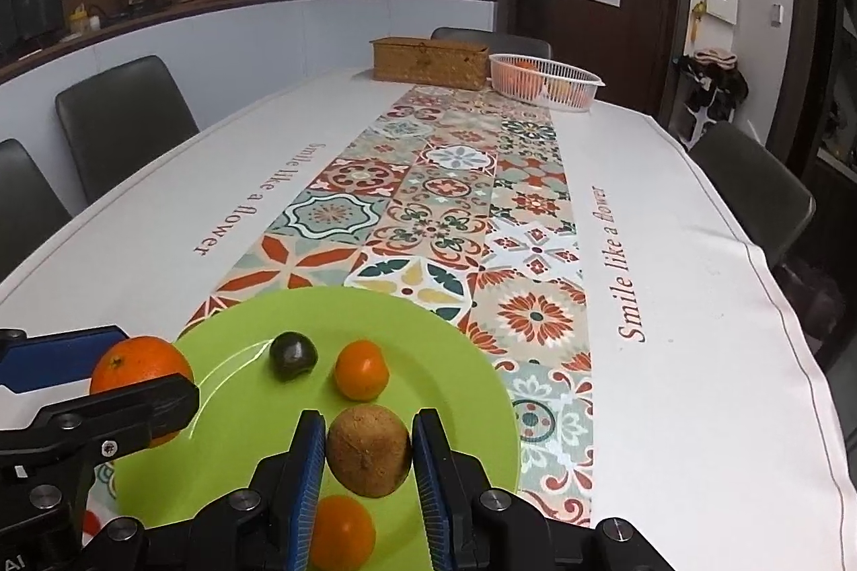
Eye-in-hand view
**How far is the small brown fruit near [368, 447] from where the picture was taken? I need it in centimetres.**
11.1 cm

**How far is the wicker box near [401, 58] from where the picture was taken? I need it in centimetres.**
80.1 cm

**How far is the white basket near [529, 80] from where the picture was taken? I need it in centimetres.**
68.7 cm

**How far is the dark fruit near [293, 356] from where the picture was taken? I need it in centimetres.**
23.7 cm

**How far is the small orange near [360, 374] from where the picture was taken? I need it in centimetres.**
22.1 cm

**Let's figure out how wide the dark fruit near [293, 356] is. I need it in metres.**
0.027 m

